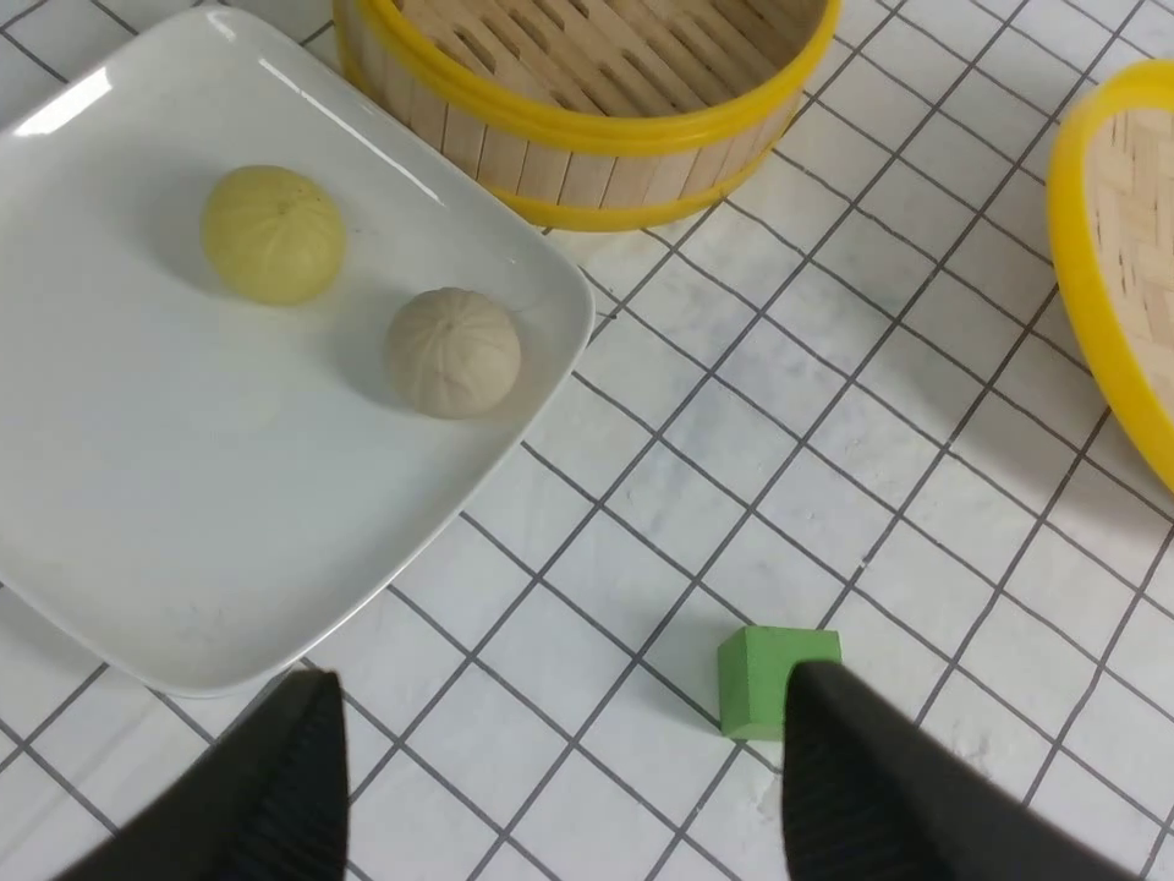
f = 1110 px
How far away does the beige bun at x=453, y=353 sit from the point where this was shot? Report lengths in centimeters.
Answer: 40.6 cm.
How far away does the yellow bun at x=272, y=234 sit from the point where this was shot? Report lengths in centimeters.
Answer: 41.5 cm.
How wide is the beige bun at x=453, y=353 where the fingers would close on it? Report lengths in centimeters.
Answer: 5.1 cm.
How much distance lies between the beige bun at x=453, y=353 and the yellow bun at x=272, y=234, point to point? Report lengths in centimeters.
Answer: 8.2 cm.
